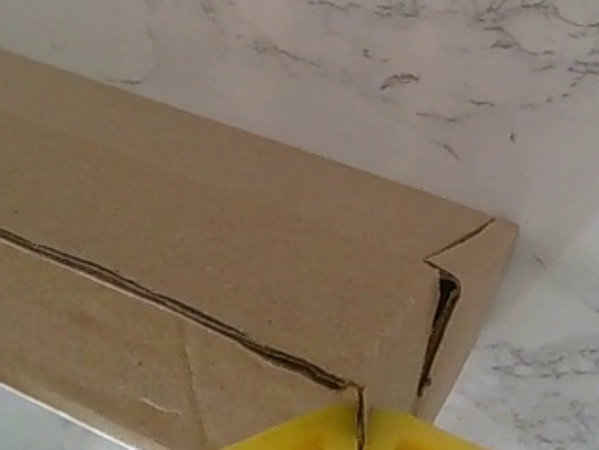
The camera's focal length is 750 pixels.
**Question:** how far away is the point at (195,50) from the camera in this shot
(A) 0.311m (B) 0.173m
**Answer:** A

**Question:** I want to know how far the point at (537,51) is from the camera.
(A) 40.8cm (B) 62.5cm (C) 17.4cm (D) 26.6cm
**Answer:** D

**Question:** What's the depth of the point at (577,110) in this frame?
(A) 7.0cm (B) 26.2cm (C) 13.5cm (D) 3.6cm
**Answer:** B

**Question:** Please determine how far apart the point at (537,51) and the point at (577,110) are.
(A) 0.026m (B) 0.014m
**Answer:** A

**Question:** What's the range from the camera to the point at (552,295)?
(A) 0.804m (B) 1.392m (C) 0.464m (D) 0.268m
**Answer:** D

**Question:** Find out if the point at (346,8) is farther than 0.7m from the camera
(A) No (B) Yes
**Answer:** A

